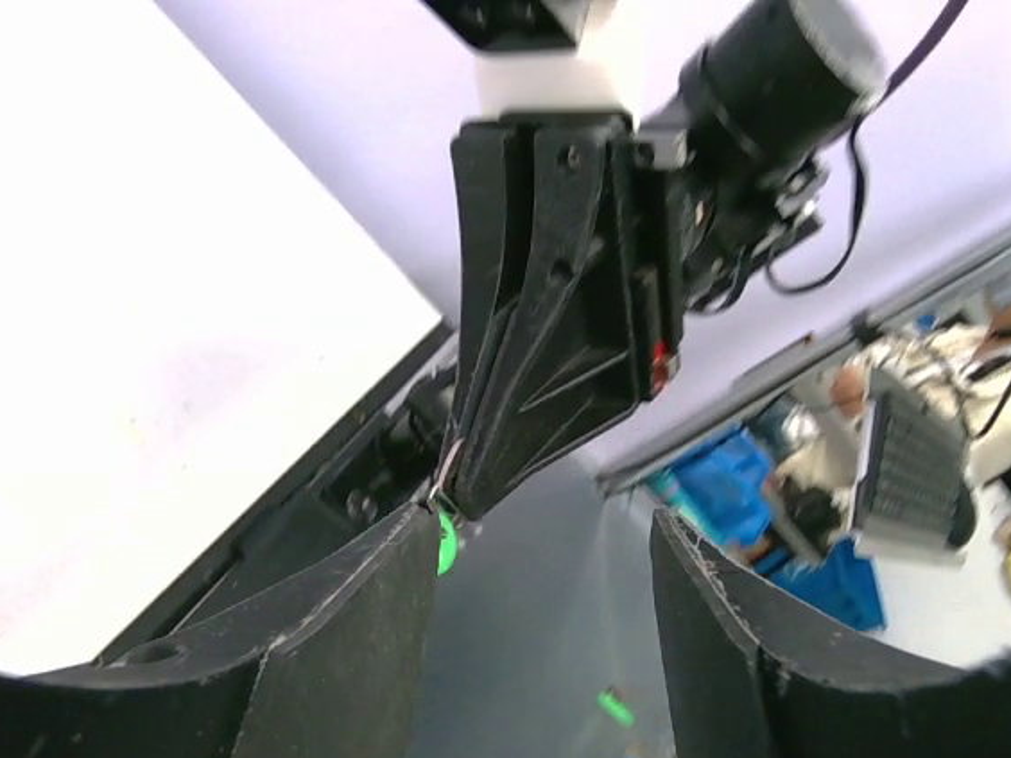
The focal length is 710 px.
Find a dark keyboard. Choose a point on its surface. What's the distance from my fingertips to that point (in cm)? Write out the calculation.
Where the fingertips would meet: at (540, 519), depth ≈ 14.9 cm
Dark keyboard: at (909, 484), depth ≈ 75.9 cm
Forward = object depth - fingertip depth = 75.9 - 14.9 = 61.0 cm
Right of the fingertips ≈ 37.9 cm
Down from the fingertips ≈ 3.3 cm
Total distance = sqrt(forward^2 + right^2 + down^2) = sqrt(61.0^2 + 37.9^2 + 3.3^2) = 71.9 cm
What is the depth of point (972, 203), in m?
0.708
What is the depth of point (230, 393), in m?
0.608
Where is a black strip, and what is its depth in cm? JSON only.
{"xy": [199, 577], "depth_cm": 51.6}
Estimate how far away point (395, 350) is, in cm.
79.9
